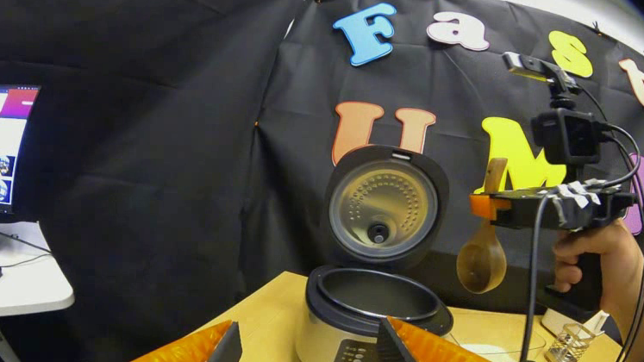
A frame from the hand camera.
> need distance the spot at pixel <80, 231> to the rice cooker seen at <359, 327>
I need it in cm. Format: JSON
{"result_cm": 78}
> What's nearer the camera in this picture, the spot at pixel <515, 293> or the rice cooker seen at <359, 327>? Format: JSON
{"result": "rice cooker seen at <359, 327>"}
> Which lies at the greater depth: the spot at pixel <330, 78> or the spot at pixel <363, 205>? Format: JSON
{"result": "spot at pixel <330, 78>"}
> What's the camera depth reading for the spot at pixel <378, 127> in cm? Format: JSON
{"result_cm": 83}
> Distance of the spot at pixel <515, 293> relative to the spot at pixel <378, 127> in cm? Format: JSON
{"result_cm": 72}
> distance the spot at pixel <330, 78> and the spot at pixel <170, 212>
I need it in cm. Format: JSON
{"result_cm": 75}
